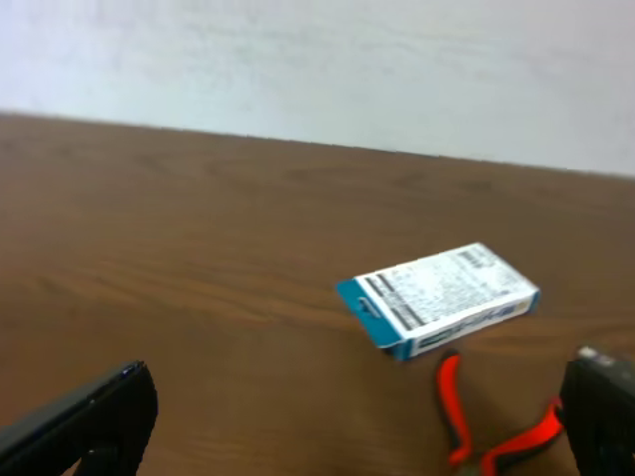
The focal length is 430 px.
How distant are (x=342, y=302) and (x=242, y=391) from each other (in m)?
0.11

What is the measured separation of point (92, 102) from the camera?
642 millimetres

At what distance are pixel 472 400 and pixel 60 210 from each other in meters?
0.43

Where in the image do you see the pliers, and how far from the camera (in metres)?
(451, 399), 0.270 metres

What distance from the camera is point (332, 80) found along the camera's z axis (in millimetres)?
551

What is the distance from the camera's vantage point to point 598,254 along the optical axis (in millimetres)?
412

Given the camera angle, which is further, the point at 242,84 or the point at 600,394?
the point at 242,84

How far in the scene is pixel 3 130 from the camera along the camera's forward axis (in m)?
0.63

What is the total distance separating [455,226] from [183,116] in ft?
1.35

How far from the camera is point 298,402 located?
0.28m

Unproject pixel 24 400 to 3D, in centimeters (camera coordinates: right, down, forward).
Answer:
(-18.0, 10.0, 27.9)

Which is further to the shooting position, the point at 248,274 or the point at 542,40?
the point at 542,40

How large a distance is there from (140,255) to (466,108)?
41.7 centimetres

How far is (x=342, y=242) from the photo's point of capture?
16.66 inches

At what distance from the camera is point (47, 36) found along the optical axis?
1.976ft

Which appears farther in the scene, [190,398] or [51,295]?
[51,295]

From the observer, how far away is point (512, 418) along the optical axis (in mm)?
268

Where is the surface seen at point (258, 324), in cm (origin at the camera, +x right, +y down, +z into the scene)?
(-4.4, 6.6, 33.4)

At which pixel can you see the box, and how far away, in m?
(440, 303), 0.322 m
